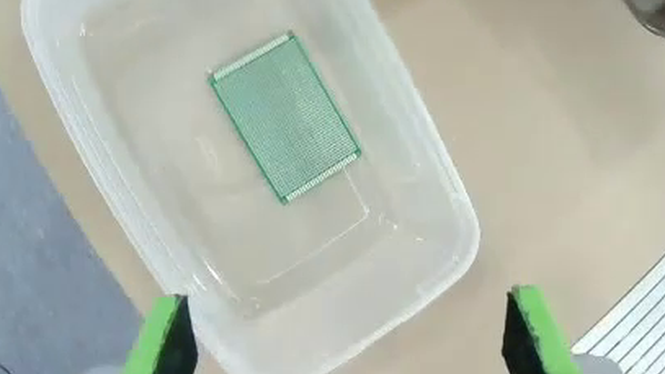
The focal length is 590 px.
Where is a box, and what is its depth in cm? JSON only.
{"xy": [455, 214], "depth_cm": 41.7}
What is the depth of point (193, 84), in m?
0.45
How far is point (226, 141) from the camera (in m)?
0.46
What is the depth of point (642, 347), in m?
0.76
